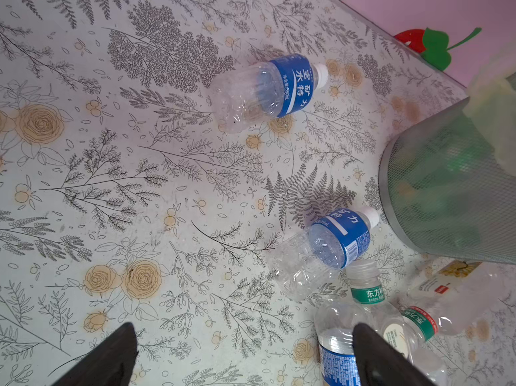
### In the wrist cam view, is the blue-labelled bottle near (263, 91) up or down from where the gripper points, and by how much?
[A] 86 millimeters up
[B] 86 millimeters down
A

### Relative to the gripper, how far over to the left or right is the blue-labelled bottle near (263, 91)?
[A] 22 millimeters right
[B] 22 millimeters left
A

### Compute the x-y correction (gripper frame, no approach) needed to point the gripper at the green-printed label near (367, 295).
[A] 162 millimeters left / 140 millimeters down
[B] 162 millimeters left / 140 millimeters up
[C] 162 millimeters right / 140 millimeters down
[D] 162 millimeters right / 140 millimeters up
C

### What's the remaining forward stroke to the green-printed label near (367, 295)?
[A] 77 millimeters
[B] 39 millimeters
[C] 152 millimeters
C

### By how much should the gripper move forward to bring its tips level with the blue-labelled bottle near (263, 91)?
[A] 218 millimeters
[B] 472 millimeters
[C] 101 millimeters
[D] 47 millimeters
A

